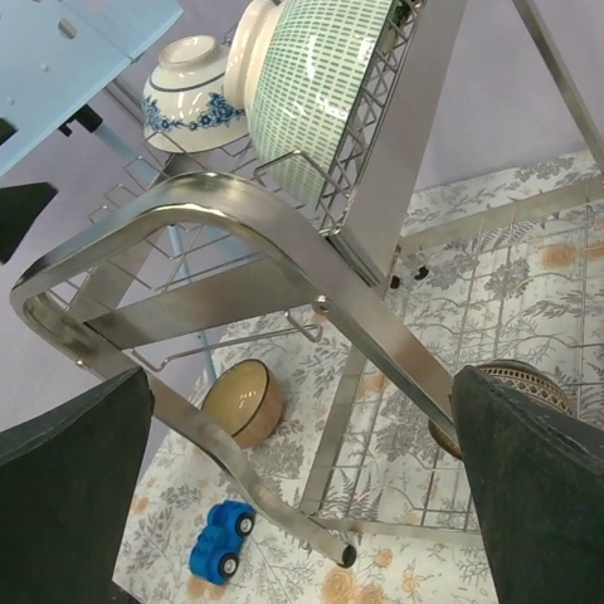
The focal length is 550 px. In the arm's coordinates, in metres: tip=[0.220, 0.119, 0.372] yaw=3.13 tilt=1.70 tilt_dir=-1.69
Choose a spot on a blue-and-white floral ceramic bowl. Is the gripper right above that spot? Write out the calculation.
Blue-and-white floral ceramic bowl: at (193, 122)
Where the gripper would land: below the picture
Error right in the picture ≈ -0.102 m
Error up in the picture ≈ 0.315 m
Picture right, in the arm's axes = (cos(yaw), sin(yaw)) = (cos(3.13), sin(3.13)) = (-1.000, 0.012)
Picture up, in the arm's axes = (-sin(yaw), cos(yaw)) = (-0.012, -1.000)
Move = error right × picture right + error up × picture up = -0.102 × (-1.000, 0.012) + 0.315 × (-0.012, -1.000) = (0.098, -0.316) m
Target = tip + move = (0.220, 0.119) + (0.098, -0.316) = (0.318, -0.197) m
Length of the move = √(0.098² + (-0.316)²) = 0.331 m
Lined up (within 0.02 m)? 0.331 ≥ 0.02, so no
